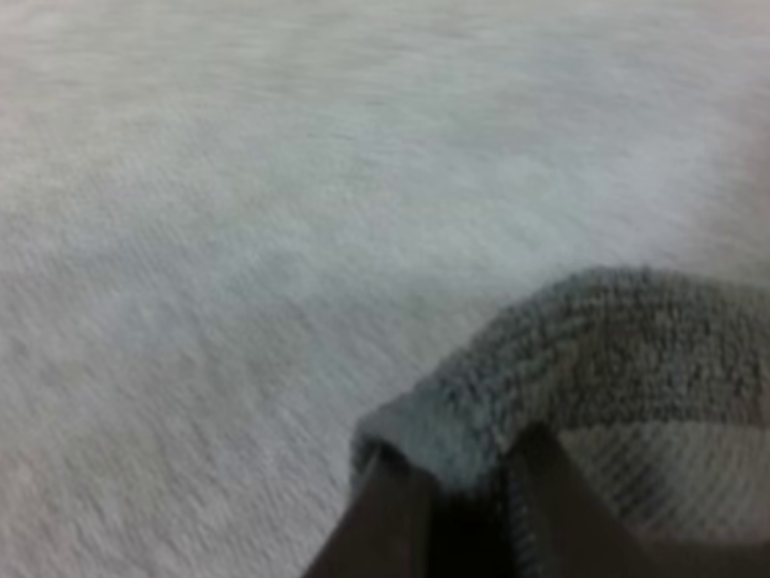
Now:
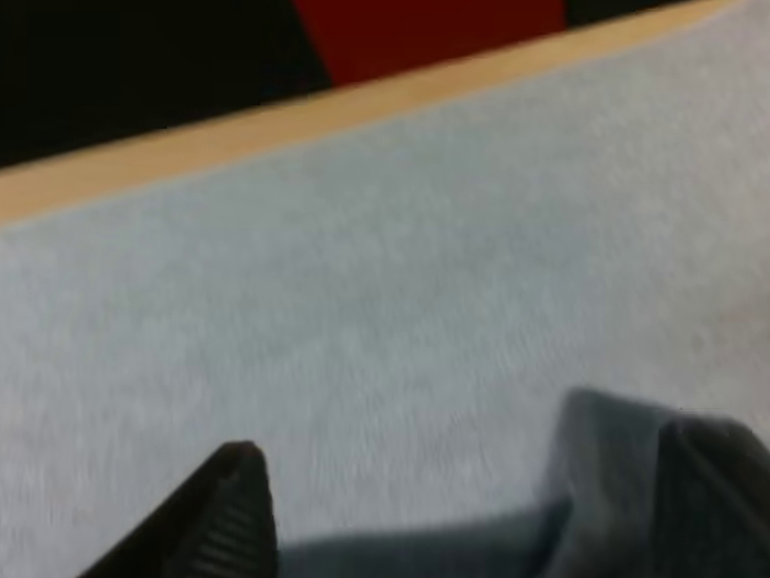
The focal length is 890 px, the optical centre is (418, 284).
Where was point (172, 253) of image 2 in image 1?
out of view
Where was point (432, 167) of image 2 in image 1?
out of view
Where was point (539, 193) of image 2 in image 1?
out of view
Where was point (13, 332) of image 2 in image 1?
out of view
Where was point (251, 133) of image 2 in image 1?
out of view
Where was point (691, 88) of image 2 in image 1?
out of view
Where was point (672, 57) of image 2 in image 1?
out of view
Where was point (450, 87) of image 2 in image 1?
out of view
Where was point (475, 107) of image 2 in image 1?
out of view
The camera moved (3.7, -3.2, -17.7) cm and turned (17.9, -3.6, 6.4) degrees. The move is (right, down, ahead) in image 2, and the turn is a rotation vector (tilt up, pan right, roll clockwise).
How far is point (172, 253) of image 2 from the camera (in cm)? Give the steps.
Same point in image 1: out of view, so can't triangulate
Estimated depth ≈ 43.3 cm
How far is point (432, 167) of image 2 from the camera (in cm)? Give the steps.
Same point in image 1: out of view, so can't triangulate
Estimated depth ≈ 48.0 cm
